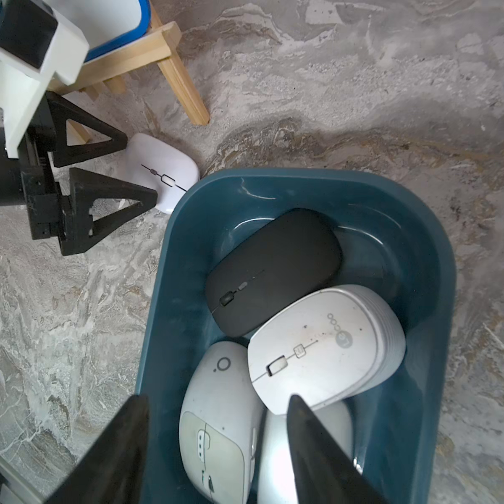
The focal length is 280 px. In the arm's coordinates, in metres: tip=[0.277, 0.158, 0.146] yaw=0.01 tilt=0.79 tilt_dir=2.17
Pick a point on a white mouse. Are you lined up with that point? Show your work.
White mouse: pixel (322, 345)
Spot straight below the gripper: (294, 358)
Offset right in the image ≈ 0.018 m
Offset up in the image ≈ 0.010 m
Image right, in the arm's axes = (cos(yaw), sin(yaw)) = (cos(0.01), sin(0.01)) = (1.000, 0.010)
Image up, in the arm's axes = (-sin(yaw), cos(yaw)) = (-0.010, 1.000)
Move = offset right * image right + offset up * image up = 0.018 * (1.000, 0.010) + 0.010 * (-0.010, 1.000) = (0.018, 0.010) m
Target = tip + move = (0.277, 0.158) + (0.018, 0.010) = (0.295, 0.168) m
Distance to move = sqrt(0.018^2 + 0.010^2) = 0.021 m
Lined up (within 0.02 m)? 0.021 >= 0.02, so no
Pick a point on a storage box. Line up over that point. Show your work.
Storage box: pixel (441, 261)
Spot straight below the gripper: (294, 358)
Offset right in the image ≈ 0.077 m
Offset up in the image ≈ 0.051 m
Image right, in the arm's axes = (cos(yaw), sin(yaw)) = (cos(0.01), sin(0.01)) = (1.000, 0.010)
Image up, in the arm's axes = (-sin(yaw), cos(yaw)) = (-0.010, 1.000)
Move = offset right * image right + offset up * image up = 0.077 * (1.000, 0.010) + 0.051 * (-0.010, 1.000) = (0.076, 0.052) m
Target = tip + move = (0.277, 0.158) + (0.076, 0.052) = (0.353, 0.210) m
Distance to move = sqrt(0.076^2 + 0.052^2) = 0.092 m
Lined up before moving (within 0.02 m)? 0.092 >= 0.02, so no
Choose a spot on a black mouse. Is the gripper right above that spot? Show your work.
Black mouse: pixel (275, 270)
Spot straight below the gripper: (294, 358)
Offset right in the image ≈ -0.015 m
Offset up in the image ≈ 0.055 m
Image right, in the arm's axes = (cos(yaw), sin(yaw)) = (cos(0.01), sin(0.01)) = (1.000, 0.010)
Image up, in the arm's axes = (-sin(yaw), cos(yaw)) = (-0.010, 1.000)
Move = offset right * image right + offset up * image up = -0.015 * (1.000, 0.010) + 0.055 * (-0.010, 1.000) = (-0.016, 0.055) m
Target = tip + move = (0.277, 0.158) + (-0.016, 0.055) = (0.261, 0.213) m
Distance to move = sqrt((-0.016)^2 + 0.055^2) = 0.057 m
Lined up (within 0.02 m)? 0.057 >= 0.02, so no
